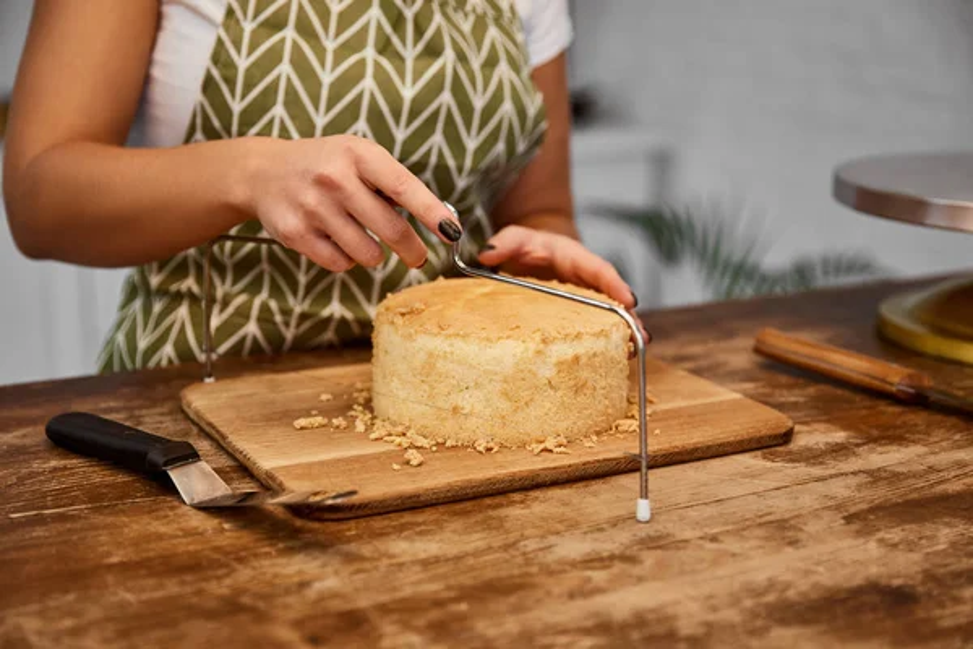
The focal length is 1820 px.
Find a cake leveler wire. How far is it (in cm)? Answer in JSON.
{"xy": [479, 273], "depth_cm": 116.0}
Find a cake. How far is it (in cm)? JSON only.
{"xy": [498, 362], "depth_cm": 120.4}
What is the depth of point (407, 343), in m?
1.233
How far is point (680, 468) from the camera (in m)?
1.185
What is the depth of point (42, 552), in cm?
104.4
